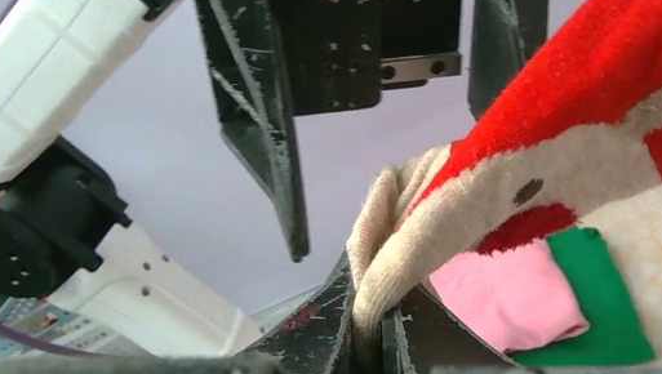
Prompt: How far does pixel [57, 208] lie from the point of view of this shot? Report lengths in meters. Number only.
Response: 0.397

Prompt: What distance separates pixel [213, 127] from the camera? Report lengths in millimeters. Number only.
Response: 707

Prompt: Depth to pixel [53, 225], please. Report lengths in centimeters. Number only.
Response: 39.0

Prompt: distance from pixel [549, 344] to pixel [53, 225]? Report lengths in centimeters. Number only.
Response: 42.2

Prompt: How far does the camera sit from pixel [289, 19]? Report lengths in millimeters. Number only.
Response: 191

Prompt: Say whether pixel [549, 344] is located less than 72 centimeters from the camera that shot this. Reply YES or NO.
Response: YES

